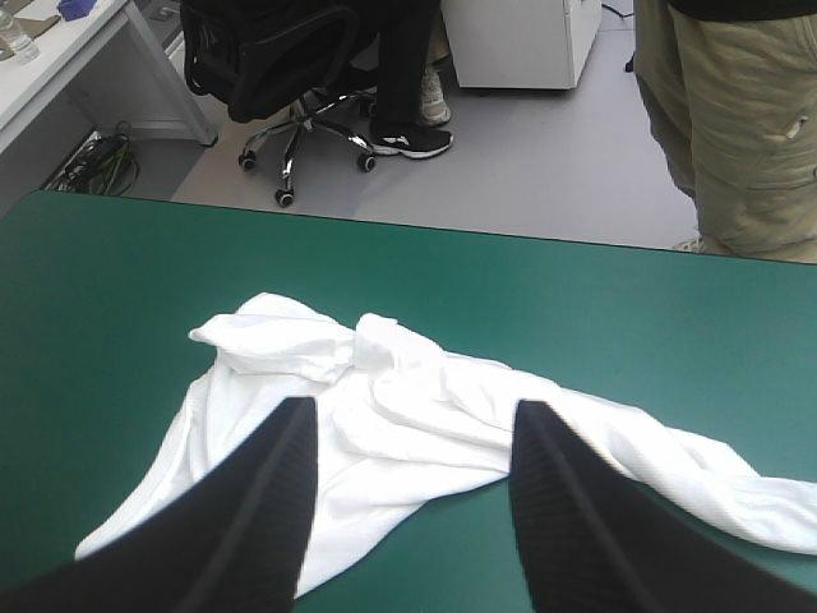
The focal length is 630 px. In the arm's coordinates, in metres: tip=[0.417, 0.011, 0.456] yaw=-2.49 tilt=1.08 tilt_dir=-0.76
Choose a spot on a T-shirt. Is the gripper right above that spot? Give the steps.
T-shirt: pixel (409, 436)
Spot straight below the gripper: below the picture
Offset right in the picture ≈ -0.105 m
Offset up in the picture ≈ 0.183 m
Picture right, in the arm's axes = (cos(yaw), sin(yaw)) = (cos(-2.49), sin(-2.49)) = (-0.795, -0.606)
Picture up, in the arm's axes = (-sin(yaw), cos(yaw)) = (0.606, -0.795)
Move = offset right × picture right + offset up × picture up = -0.105 × (-0.795, -0.606) + 0.183 × (0.606, -0.795) = (0.194, -0.082) m
Target = tip + move = (0.417, 0.011) + (0.194, -0.082) = (0.611, -0.071) m
Length of the move = √(0.194² + (-0.082)²) = 0.211 m
Lined up (within 0.02 m)? 0.211 ≥ 0.02, so no
